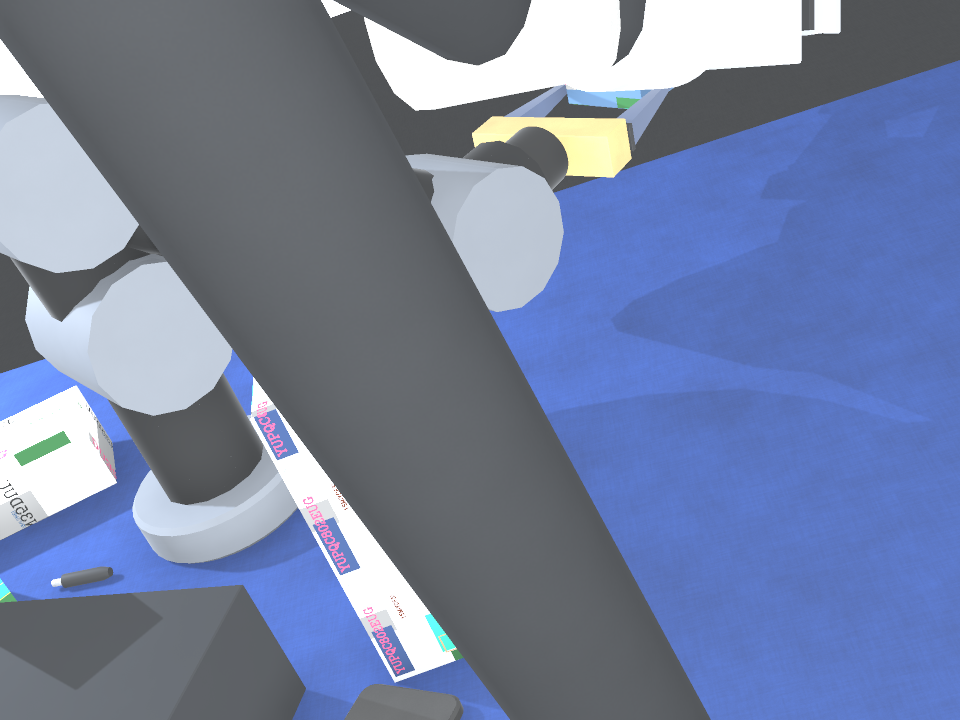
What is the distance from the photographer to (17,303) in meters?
3.55

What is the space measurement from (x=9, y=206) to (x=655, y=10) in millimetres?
418

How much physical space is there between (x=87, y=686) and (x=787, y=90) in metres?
2.61

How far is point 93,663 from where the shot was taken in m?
0.68

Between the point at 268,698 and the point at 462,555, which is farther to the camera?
the point at 268,698

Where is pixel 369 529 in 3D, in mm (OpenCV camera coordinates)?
(-28, 42, 303)

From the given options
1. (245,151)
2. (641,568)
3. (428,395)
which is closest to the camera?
(245,151)

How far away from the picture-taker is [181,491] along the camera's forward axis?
879mm

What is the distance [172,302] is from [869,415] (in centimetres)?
45.7

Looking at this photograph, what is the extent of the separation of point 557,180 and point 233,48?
776mm

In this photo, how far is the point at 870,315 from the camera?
2.794ft

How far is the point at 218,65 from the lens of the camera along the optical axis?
0.21 m

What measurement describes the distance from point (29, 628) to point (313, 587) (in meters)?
0.18

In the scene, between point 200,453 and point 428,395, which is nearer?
point 428,395

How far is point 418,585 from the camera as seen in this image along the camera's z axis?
1.034 ft

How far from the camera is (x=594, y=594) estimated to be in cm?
32.5

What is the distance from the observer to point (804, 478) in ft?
2.42

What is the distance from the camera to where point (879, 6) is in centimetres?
317.2

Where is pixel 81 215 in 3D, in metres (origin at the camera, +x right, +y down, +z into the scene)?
(-0.248, -0.090, 0.753)

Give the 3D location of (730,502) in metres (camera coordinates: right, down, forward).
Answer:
(0.153, 0.087, 0.742)

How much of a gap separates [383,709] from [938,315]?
0.45m

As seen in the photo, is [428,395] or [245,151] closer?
[245,151]

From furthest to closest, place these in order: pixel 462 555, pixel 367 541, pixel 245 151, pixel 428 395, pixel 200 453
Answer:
pixel 200 453
pixel 367 541
pixel 462 555
pixel 428 395
pixel 245 151
